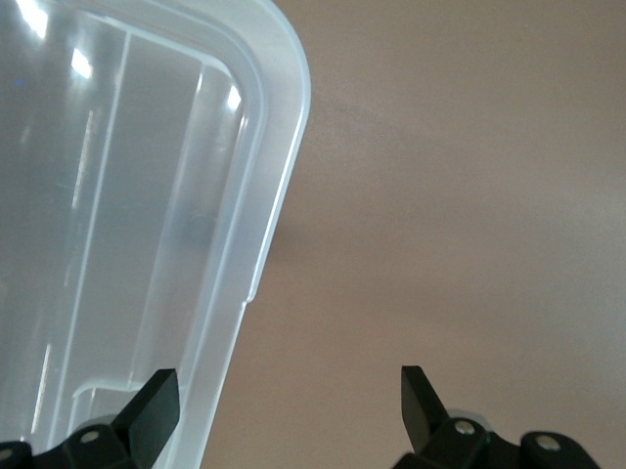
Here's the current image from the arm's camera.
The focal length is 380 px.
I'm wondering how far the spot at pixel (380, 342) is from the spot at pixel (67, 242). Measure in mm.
roughly 290 mm

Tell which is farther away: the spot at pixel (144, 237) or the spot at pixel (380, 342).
the spot at pixel (380, 342)

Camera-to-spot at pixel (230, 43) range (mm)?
roughly 271 mm

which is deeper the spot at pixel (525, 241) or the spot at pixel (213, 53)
the spot at pixel (525, 241)

